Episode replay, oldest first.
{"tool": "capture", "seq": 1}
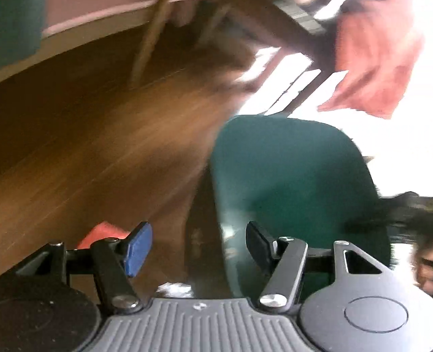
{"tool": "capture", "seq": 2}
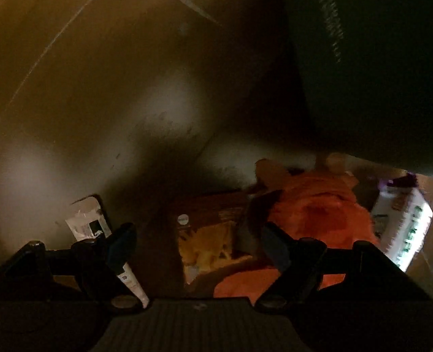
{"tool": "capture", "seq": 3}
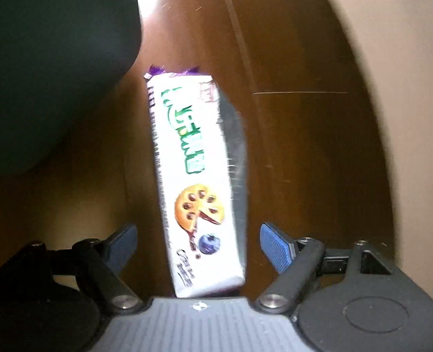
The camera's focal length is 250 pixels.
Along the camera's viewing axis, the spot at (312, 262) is 8 cm out.
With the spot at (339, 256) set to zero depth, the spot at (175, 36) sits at 11 cm.
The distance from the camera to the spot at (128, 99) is 18 cm.
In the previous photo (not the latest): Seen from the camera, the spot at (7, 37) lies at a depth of 11 cm.
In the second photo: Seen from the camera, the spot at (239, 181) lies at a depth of 17 cm.
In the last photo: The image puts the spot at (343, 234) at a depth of 23 cm.
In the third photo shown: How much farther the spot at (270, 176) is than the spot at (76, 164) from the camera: 4 cm.
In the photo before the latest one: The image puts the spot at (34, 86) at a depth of 13 cm.
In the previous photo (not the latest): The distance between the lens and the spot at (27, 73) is 12 cm.
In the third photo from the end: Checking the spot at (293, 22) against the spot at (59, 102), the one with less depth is the spot at (293, 22).
